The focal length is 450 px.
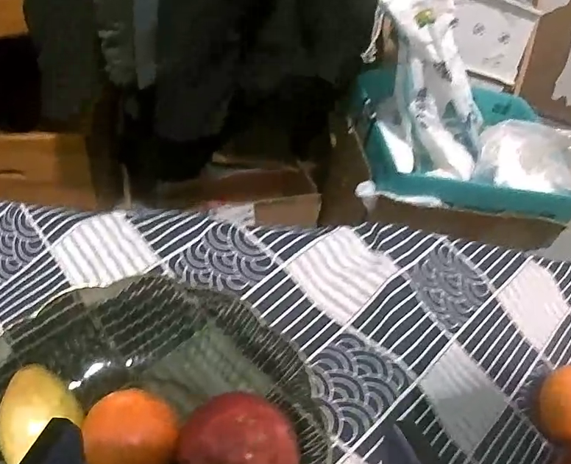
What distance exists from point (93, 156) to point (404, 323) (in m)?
0.666

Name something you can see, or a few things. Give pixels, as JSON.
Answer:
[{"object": "glass bowl", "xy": [160, 314]}]

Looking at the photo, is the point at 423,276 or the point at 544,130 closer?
the point at 423,276

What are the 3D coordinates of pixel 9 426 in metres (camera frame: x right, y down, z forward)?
(-0.168, 0.115, 0.218)

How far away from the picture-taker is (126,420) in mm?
238

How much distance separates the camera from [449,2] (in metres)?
0.602

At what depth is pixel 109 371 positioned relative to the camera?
0.308 meters

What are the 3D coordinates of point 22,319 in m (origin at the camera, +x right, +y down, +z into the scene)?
(-0.205, 0.064, 0.305)

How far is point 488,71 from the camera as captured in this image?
30.29 inches

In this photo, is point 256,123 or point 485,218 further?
point 256,123

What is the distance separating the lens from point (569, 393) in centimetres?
29.4

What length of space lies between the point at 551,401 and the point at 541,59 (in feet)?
5.520

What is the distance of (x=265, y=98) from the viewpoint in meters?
0.677

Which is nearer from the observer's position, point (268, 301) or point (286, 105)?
point (268, 301)

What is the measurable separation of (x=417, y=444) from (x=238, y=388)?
236 millimetres

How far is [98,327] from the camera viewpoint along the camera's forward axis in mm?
322

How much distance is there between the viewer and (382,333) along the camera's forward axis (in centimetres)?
33.4

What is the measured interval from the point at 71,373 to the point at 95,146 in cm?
58.4
